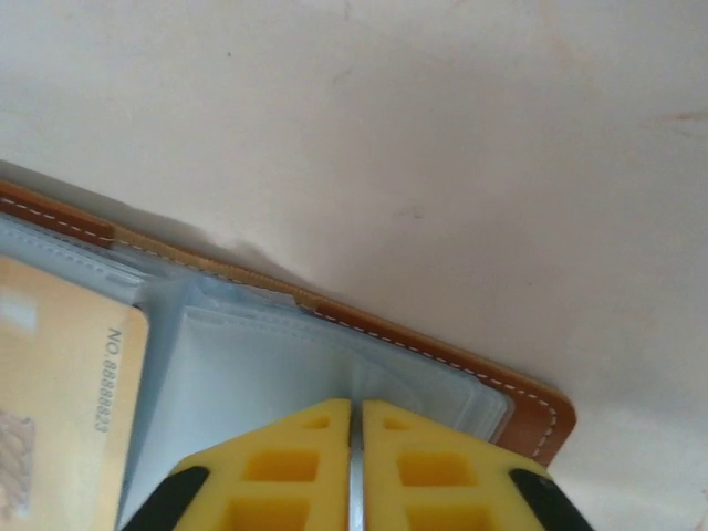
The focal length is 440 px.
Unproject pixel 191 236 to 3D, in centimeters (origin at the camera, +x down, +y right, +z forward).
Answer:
(-0.6, -3.3, 9.0)

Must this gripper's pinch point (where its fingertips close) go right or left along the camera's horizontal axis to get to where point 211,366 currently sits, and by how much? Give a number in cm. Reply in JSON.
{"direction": "left", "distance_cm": 3.0}

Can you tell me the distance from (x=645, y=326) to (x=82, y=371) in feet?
0.366

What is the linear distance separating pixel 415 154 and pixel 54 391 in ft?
0.283

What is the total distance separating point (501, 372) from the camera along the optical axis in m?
0.088

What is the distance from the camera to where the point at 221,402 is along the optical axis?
0.091m

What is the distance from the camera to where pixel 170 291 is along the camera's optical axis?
0.275 ft

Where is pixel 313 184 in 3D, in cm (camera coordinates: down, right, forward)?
(-1.6, -0.7, 8.3)

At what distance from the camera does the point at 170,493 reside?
0.188 feet

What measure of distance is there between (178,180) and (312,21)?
0.039 metres

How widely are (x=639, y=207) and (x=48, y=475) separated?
134 millimetres

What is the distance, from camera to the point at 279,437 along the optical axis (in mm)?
73

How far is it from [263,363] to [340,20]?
0.065 meters

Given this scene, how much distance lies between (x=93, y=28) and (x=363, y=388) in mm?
86

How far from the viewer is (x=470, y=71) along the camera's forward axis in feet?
0.243

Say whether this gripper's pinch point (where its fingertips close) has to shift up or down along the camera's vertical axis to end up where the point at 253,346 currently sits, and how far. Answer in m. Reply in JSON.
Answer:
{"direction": "up", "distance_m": 0.017}

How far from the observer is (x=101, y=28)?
0.079 metres

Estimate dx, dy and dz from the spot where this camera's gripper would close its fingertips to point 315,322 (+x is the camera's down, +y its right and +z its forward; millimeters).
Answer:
(-22, -9, -7)

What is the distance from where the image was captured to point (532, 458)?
0.301 feet

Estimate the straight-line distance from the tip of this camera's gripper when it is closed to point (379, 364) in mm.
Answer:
15

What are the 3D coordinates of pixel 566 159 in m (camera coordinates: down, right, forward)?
(-0.019, 0.038, 0.077)

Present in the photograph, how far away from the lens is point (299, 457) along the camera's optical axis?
0.233 ft
